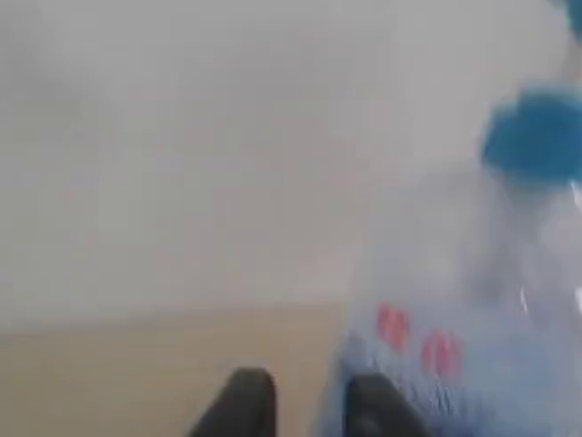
Operator: Please compute the straight-line distance between point (68, 230) and point (455, 158). Answer in centimetres. Round it.
Robot: 25
Operator: Camera-to-point (68, 230) range (centimetres)? Round it.
Robot: 49
Operator: Checking: how far is point (140, 334) from my camera right now (centimetres)? Round it.
Robot: 53
Operator: Measure point (110, 160) to point (22, 384), straight line. Answer in centimetres. Round it.
Robot: 13
Operator: How far from the camera would you say point (282, 291) is (centimetres)? Round it.
Robot: 57
Operator: How much distance separates the camera from point (110, 160) (centimetres)? Round it.
Robot: 48
